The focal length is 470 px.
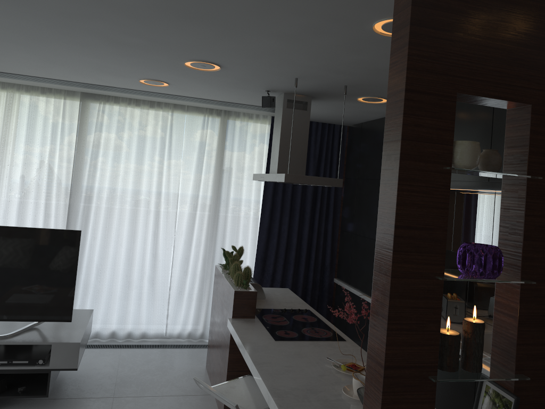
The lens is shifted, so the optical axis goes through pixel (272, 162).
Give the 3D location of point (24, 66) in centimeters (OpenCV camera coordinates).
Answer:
(-203, -78, 383)

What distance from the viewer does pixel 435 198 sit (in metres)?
1.40

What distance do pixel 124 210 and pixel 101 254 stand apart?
0.50 m

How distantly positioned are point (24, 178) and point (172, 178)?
1463 millimetres

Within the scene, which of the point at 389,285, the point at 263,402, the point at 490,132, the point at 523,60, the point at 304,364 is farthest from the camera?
the point at 490,132

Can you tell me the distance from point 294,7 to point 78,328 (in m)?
3.08

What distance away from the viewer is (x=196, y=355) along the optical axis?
4733mm

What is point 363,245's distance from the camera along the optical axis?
4.88m

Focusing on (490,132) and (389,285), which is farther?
(490,132)

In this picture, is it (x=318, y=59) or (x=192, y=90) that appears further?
(x=192, y=90)

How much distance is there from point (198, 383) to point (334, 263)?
10.7 feet

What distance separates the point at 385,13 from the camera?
2029 millimetres

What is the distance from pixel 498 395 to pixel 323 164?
4057 millimetres

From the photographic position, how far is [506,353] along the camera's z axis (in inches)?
58.8

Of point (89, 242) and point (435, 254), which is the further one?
point (89, 242)

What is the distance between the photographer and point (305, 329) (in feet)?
11.1

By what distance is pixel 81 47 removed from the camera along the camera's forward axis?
3052 mm

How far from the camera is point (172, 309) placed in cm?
511

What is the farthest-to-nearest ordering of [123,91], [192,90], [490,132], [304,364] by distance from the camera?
[123,91] → [192,90] → [490,132] → [304,364]

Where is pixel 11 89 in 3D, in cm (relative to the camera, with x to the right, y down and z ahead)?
(-263, -73, 475)

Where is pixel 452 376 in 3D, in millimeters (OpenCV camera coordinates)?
(533, 634, 1392)

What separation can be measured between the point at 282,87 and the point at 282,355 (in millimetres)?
1976

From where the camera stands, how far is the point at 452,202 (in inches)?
169
